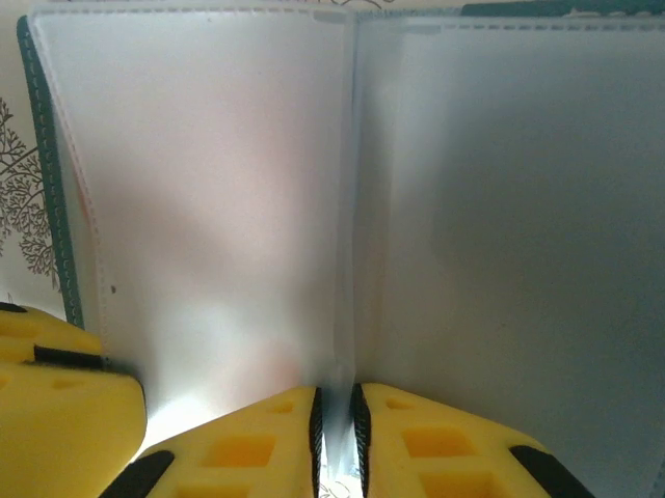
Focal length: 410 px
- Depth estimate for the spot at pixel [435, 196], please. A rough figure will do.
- 7 centimeters
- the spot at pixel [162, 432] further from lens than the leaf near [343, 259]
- yes
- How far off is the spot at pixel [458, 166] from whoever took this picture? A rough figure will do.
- 7 centimeters
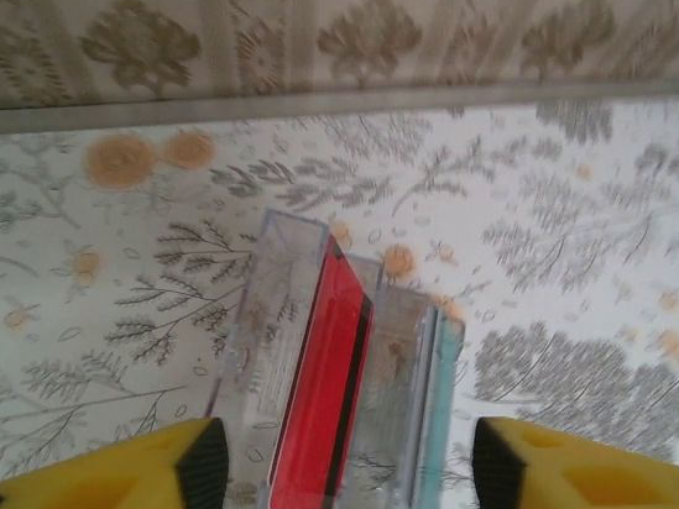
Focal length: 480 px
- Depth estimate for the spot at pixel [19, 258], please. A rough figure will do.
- 26 centimeters
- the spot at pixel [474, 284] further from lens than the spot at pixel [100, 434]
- yes
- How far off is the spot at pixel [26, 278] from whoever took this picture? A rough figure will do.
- 25 centimeters
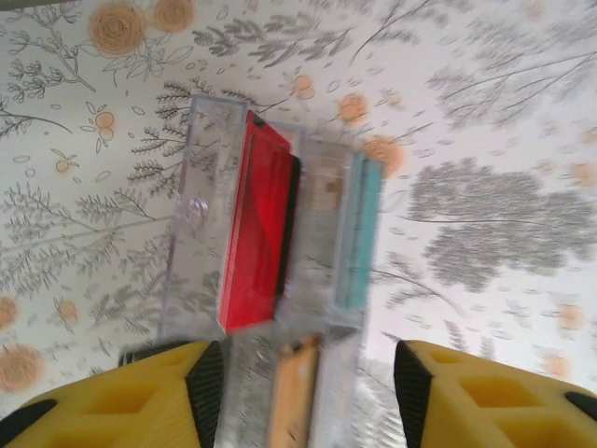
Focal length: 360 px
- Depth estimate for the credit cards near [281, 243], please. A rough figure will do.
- 18 centimeters
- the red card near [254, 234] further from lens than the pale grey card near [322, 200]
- no
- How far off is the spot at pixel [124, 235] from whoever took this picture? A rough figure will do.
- 25 centimeters
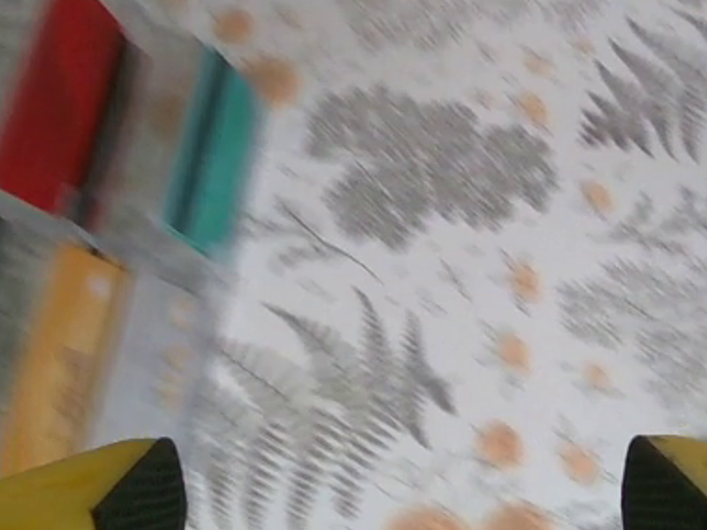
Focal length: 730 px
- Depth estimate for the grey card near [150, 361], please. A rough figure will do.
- 29 centimeters
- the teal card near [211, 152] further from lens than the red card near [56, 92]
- yes
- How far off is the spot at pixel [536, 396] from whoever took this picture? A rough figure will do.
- 34 centimeters
